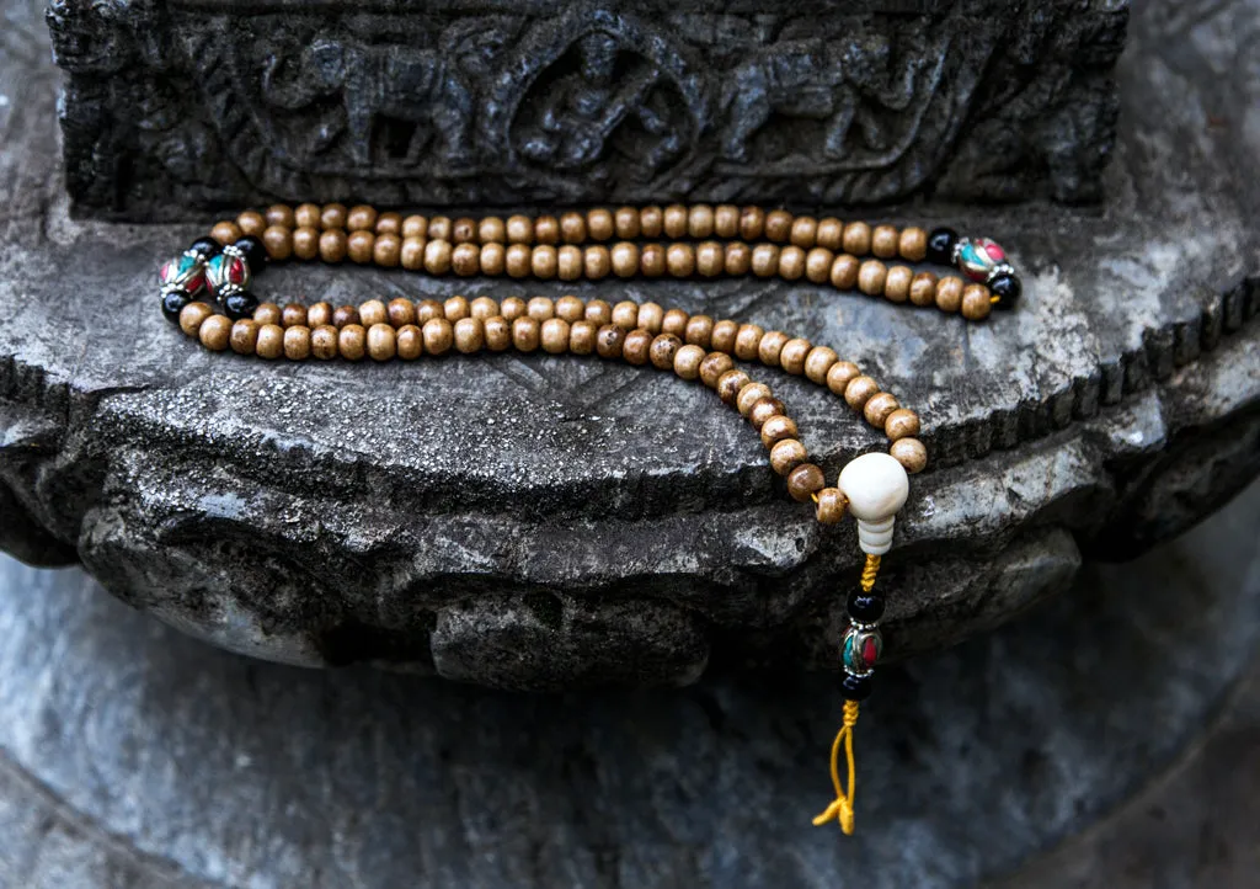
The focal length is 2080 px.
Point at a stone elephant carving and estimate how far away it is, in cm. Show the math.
Pixel: (378, 100)
Opposite edges: (265, 69), (471, 122)
Apparent span = √((471 − 265)² + (122 − 69)²) = 213 px
True span ≈ 6.5 cm
Depth = focal length × true span / apparent span = 2080 × 6.5 / 213 = 63.5 cm
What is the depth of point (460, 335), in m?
0.625
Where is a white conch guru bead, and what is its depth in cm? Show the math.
Pixel: (875, 498)
Opposite edges: (874, 453), (876, 555)
Apparent span = √((876 − 874)² + (555 − 453)²) = 102 px
True span ≈ 2.9 cm
Depth = focal length × true span / apparent span = 2080 × 2.9 / 102 = 59.1 cm
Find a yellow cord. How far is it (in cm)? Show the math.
Pixel: (847, 741)
Opposite edges: (842, 830), (870, 555)
Apparent span = √((870 − 842)² + (830 − 555)²) = 276 px
True span ≈ 8.6 cm
Depth = focal length × true span / apparent span = 2080 × 8.6 / 276 = 64.8 cm
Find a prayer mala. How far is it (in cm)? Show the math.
Pixel: (619, 329)
Opposite edges: (197, 241), (914, 418)
Apparent span = √((914 − 197)² + (418 − 241)²) = 739 px
True span ≈ 22.6 cm
Depth = focal length × true span / apparent span = 2080 × 22.6 / 739 = 63.6 cm
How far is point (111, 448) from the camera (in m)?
0.607
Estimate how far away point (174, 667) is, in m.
0.752
